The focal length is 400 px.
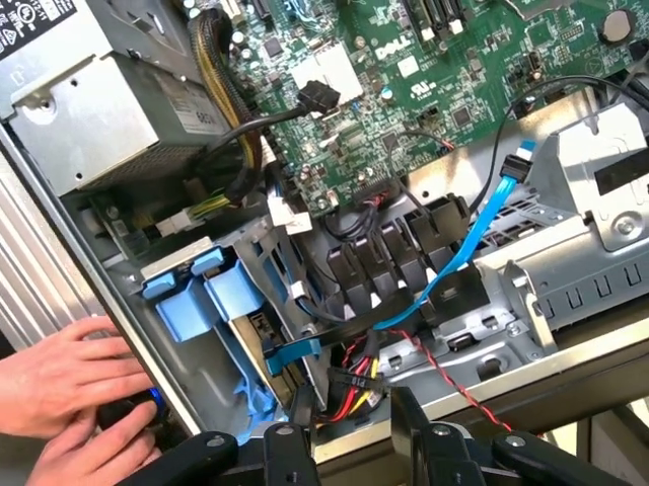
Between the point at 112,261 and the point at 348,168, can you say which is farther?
the point at 348,168

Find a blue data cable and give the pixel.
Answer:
(478, 228)

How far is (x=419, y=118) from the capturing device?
1.043 feet

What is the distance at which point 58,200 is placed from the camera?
202 mm

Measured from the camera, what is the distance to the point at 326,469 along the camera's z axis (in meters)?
0.23

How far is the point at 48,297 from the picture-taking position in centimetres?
40.5

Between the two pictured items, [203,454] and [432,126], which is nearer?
[203,454]

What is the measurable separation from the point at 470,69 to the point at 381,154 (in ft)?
0.31

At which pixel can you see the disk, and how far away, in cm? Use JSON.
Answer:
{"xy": [208, 304], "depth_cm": 23.0}

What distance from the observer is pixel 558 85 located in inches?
12.03

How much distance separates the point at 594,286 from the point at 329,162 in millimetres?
212

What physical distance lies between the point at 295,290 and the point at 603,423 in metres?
0.23

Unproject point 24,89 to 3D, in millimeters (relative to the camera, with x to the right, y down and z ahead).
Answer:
(-141, -75, 186)

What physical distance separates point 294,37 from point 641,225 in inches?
10.91

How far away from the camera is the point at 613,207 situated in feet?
0.81

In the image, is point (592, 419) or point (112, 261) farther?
point (592, 419)

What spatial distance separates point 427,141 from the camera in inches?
12.78

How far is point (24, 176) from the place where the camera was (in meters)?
0.19

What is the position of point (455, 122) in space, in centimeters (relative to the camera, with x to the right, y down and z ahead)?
(10.6, -10.1, 32.0)
